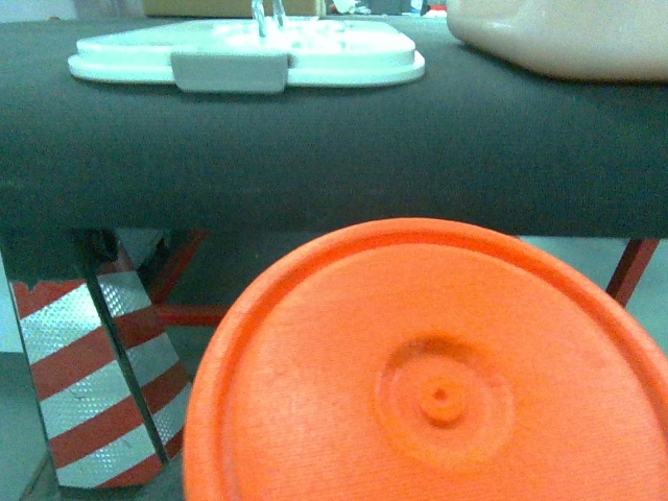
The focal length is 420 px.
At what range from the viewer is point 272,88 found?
21.2 cm

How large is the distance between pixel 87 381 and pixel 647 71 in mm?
738

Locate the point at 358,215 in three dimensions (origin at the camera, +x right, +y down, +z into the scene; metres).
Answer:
(0.009, -0.023, 0.213)

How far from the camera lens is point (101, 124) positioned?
201mm

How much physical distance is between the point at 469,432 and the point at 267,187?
0.16 metres

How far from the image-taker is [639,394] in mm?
66

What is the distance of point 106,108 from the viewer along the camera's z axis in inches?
8.26

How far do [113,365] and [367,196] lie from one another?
57.9 centimetres

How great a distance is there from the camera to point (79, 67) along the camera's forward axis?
0.24m

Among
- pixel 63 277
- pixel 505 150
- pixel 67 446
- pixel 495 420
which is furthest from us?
pixel 67 446

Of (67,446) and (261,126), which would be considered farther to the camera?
(67,446)

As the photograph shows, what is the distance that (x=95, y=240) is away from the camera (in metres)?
0.57

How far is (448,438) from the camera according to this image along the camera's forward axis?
6.9 centimetres

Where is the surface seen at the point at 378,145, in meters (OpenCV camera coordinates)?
(0.017, -0.054, 0.197)

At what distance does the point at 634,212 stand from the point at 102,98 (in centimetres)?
28.0

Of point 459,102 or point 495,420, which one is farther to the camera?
point 459,102

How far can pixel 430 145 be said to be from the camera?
19.8 cm
